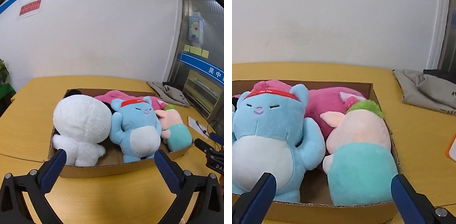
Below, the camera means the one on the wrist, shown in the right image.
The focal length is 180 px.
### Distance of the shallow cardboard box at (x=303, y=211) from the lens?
The distance from the camera to the shallow cardboard box at (x=303, y=211) is 18.0 cm.

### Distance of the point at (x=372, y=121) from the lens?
The distance from the camera to the point at (x=372, y=121) is 25.8 cm.

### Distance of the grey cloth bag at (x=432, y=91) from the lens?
The distance from the camera to the grey cloth bag at (x=432, y=91) is 64.0 cm.

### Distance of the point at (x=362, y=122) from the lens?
The distance from the camera to the point at (x=362, y=122) is 25.3 cm.

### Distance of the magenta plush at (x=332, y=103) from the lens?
The distance from the camera to the magenta plush at (x=332, y=103) is 33.8 cm.

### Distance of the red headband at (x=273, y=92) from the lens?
The distance from the camera to the red headband at (x=273, y=92) is 24.6 cm.

